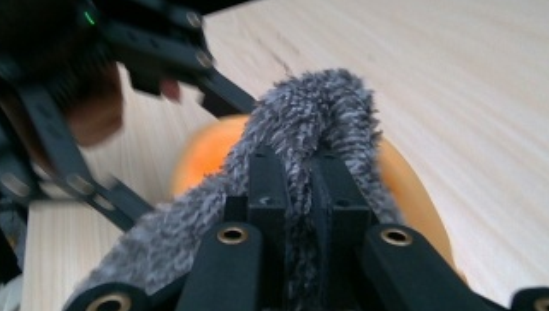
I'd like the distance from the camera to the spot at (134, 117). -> Approximately 363mm.
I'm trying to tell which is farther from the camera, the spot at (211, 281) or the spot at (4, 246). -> The spot at (4, 246) is further away.
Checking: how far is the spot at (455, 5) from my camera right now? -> The depth is 447mm.
